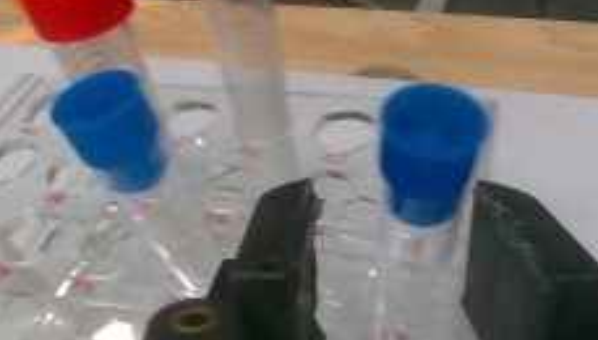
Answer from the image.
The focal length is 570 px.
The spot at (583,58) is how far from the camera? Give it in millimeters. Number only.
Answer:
307
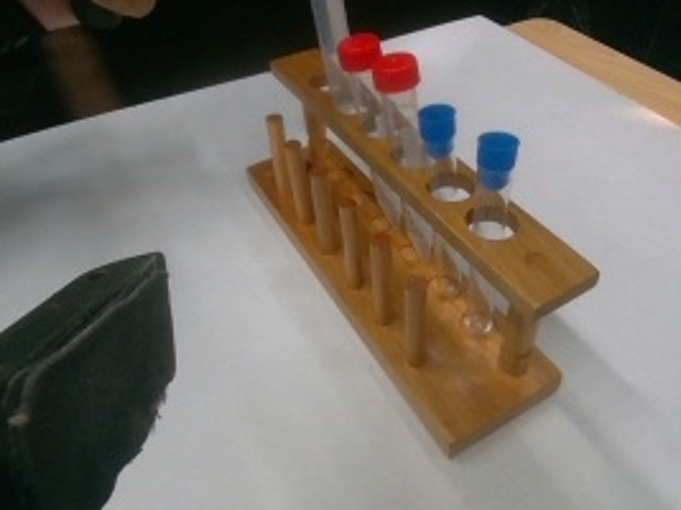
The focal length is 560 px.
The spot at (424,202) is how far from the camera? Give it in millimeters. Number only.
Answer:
246
